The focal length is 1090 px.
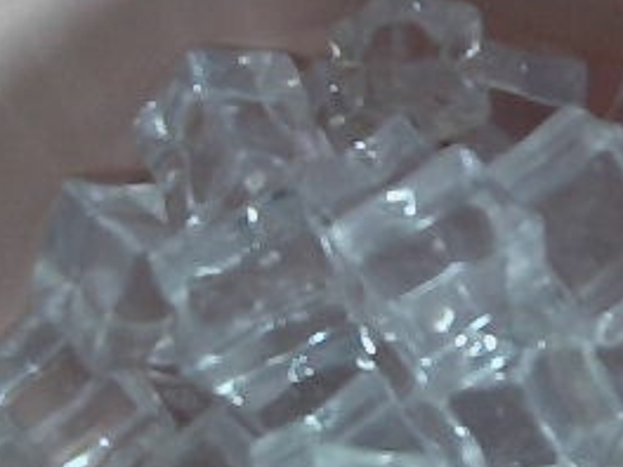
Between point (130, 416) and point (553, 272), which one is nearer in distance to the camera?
point (553, 272)

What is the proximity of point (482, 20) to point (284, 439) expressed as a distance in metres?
0.070

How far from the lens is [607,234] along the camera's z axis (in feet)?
0.487

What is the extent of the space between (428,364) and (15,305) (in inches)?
2.87

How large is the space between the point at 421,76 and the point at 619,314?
4.7 centimetres

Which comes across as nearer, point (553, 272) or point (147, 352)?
point (553, 272)

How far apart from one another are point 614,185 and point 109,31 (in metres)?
0.071

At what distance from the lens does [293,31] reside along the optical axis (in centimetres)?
16.6

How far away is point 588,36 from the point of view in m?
0.168

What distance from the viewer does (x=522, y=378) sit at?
0.148m

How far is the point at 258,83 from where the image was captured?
0.551ft

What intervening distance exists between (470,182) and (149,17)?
0.047 meters

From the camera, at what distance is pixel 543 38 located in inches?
6.74

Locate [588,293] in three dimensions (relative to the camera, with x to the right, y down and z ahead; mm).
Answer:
(38, 8, 148)

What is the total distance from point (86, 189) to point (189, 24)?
0.034 metres

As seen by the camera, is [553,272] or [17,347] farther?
[17,347]

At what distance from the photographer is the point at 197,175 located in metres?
0.169

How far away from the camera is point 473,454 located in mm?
150

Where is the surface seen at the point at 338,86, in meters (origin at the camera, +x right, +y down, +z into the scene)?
(0.004, -0.022, 0.166)

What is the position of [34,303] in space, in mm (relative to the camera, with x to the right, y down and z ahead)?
(-44, 11, 183)

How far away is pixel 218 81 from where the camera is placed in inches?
6.63
